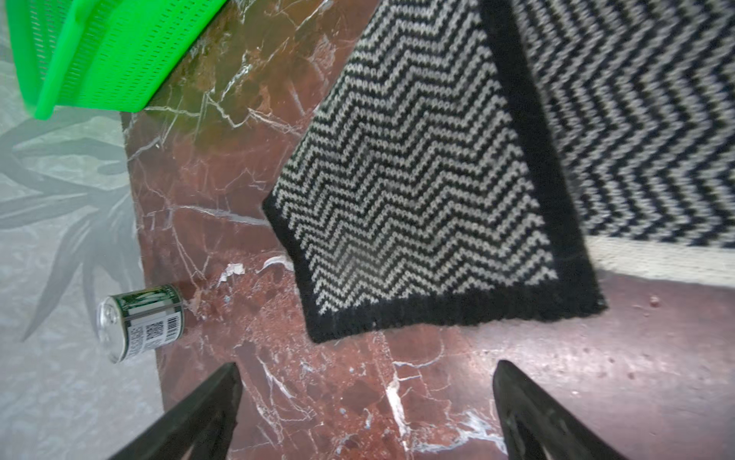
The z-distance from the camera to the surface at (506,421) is 8.6 centimetres.
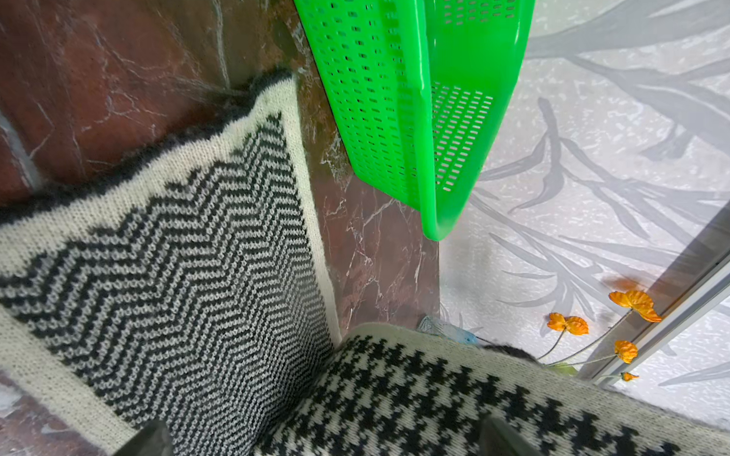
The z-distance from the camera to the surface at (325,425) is 26.9 centimetres.
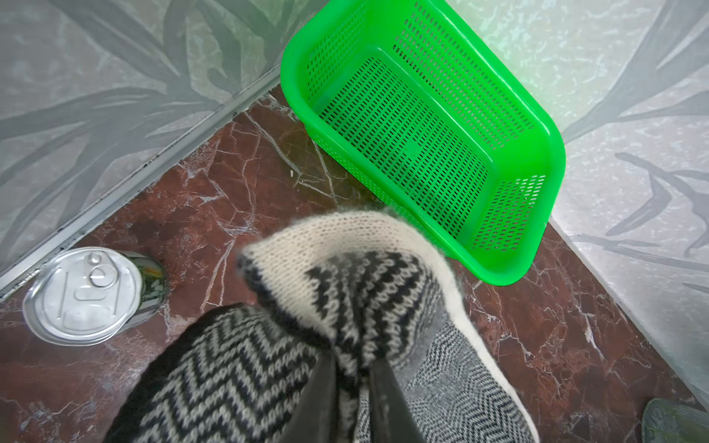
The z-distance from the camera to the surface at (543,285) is 44.7 centimetres.
